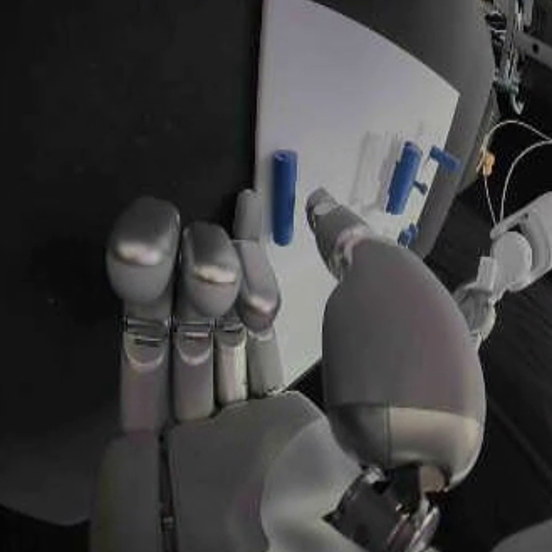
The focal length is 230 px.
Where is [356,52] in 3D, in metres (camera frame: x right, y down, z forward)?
(0.055, -0.123, 0.120)

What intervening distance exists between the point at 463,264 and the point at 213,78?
1.954m

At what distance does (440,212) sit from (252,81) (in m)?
0.640

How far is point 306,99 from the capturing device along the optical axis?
0.391 feet

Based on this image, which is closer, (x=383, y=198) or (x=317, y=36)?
(x=317, y=36)

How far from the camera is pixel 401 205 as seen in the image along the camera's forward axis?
21.0 cm

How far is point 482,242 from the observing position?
5.181 ft

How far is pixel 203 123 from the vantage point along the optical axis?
9.7cm

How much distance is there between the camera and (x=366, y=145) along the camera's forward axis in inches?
6.87

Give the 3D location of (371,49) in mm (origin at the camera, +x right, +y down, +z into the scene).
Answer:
(70, -134, 124)

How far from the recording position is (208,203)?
4.82 inches

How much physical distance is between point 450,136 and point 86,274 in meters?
0.522

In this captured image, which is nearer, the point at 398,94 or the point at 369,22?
the point at 369,22

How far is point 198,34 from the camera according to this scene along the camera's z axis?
0.073 m

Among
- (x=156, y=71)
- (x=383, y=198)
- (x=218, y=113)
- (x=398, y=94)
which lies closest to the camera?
(x=156, y=71)

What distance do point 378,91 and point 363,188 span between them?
7.6 cm

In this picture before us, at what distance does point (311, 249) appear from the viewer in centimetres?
20.0

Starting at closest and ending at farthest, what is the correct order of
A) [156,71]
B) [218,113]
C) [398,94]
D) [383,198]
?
[156,71] < [218,113] < [398,94] < [383,198]

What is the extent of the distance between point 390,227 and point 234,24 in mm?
287

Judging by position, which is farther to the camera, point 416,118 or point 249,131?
point 416,118

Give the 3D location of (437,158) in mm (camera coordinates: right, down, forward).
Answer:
(223, -129, 248)

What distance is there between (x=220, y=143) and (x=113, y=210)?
0.199 ft

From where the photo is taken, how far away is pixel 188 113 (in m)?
0.090
